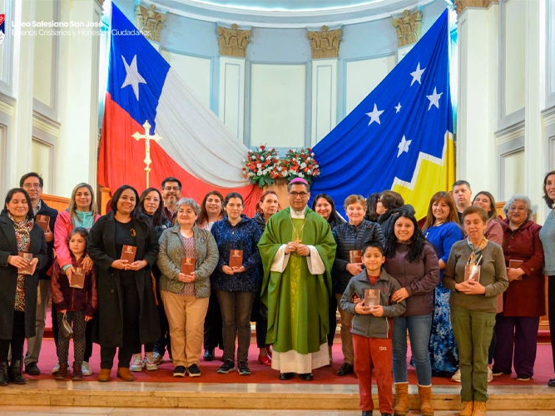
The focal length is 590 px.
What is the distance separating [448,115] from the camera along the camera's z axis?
9349mm

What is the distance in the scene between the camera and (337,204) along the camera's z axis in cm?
1055

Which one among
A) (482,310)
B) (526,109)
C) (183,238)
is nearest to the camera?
(482,310)

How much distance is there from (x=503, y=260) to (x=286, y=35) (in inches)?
373

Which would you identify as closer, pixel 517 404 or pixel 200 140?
pixel 517 404

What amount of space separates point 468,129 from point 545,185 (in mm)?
4547

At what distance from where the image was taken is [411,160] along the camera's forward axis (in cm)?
944

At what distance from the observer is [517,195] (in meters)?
4.92

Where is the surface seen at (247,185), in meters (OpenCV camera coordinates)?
(-0.53, -0.39, 10.52)

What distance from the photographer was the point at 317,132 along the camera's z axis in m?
12.4

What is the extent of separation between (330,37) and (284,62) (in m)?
1.08

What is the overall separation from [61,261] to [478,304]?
3145mm

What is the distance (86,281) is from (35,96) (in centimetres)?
430

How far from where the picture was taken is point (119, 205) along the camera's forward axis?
4.72 meters

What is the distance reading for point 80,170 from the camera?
8.78 meters

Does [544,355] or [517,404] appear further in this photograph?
[544,355]

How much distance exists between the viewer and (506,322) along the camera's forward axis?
15.7 ft

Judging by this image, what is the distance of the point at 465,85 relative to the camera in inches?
360

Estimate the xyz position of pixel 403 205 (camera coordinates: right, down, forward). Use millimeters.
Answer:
(1092, -18, 5117)

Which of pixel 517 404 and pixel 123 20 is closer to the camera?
pixel 517 404

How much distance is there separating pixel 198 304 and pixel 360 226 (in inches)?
58.8

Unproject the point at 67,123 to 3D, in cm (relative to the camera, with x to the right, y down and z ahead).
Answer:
(-310, -125, 885)

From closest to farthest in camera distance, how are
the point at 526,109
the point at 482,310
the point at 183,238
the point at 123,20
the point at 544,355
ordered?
the point at 482,310 < the point at 183,238 < the point at 544,355 < the point at 526,109 < the point at 123,20
